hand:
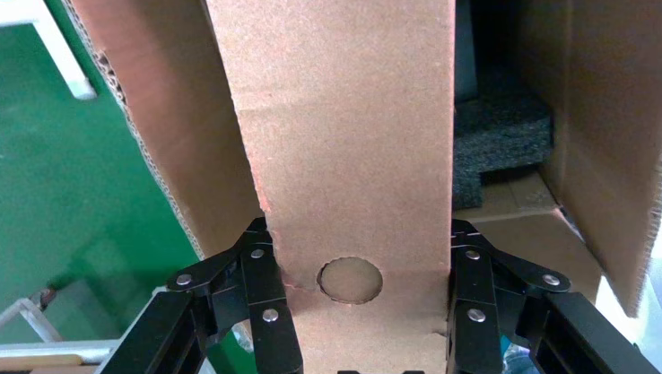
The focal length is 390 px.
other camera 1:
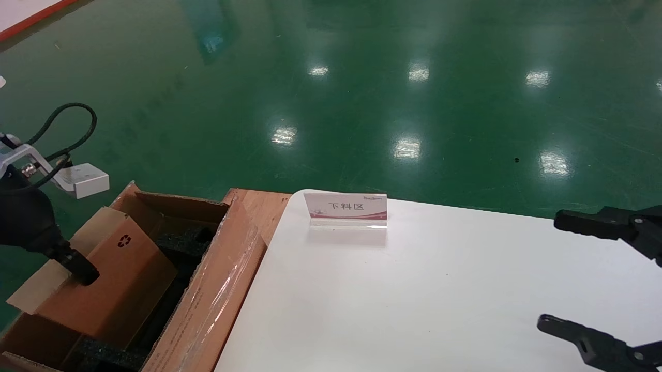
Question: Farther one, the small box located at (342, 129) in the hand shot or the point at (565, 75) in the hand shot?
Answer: Looks like the point at (565, 75) in the hand shot.

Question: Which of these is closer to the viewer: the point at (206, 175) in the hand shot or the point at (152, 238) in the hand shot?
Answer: The point at (206, 175) in the hand shot, by the look of it.

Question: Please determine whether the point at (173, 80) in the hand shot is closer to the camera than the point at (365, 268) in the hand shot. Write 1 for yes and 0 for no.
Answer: 0

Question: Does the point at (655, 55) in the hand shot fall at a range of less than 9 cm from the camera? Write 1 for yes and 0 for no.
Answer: 0

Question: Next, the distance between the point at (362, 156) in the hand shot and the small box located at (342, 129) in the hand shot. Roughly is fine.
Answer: Somewhere around 1 cm.

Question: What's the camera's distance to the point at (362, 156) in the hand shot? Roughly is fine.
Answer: The point at (362, 156) in the hand shot sits about 11 cm away.

